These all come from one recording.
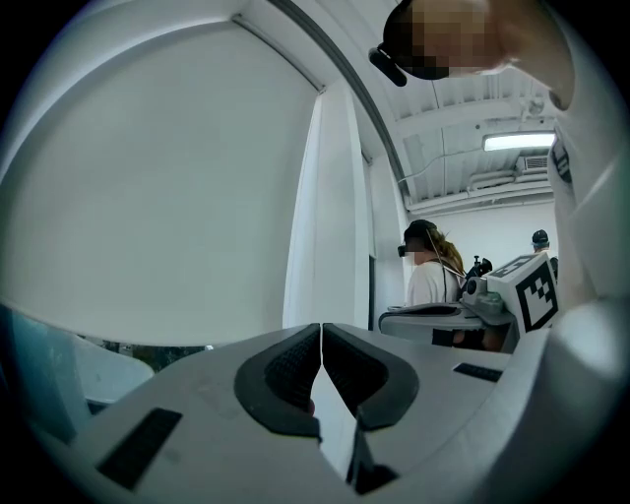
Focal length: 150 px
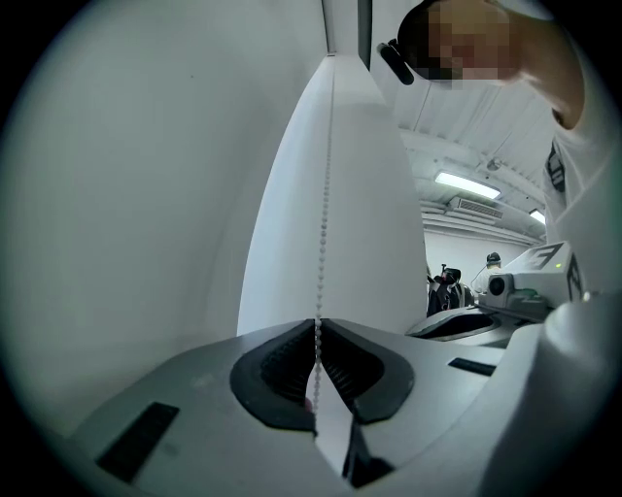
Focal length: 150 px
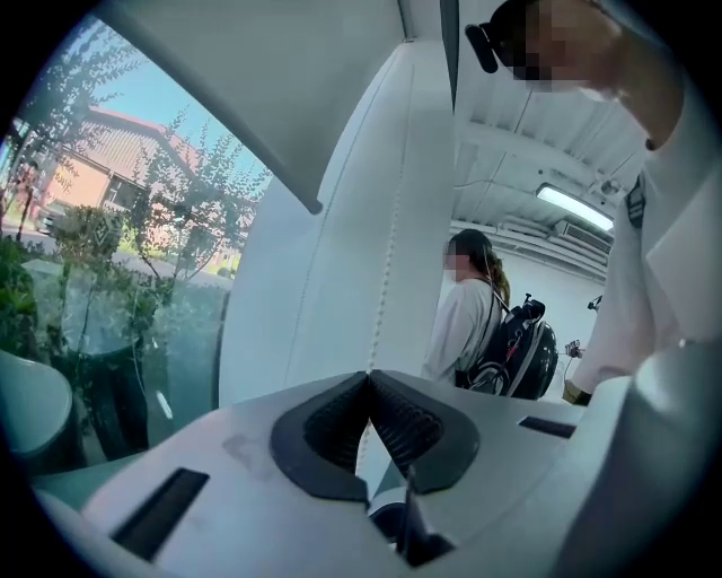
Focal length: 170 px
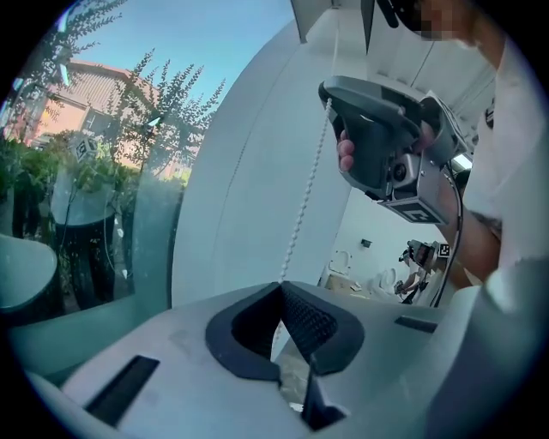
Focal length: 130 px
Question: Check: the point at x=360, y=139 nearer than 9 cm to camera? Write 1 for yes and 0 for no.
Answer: 0

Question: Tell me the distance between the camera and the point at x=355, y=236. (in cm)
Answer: ~224.8 cm

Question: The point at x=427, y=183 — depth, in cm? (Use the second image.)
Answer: ~183.4 cm

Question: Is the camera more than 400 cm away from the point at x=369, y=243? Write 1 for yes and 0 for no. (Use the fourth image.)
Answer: 0

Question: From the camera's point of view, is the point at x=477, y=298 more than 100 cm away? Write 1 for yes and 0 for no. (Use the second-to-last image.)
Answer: 0

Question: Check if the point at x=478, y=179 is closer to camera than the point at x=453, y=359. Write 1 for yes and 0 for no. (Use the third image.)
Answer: 0

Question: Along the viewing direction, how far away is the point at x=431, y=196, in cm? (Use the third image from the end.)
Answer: ~206.5 cm

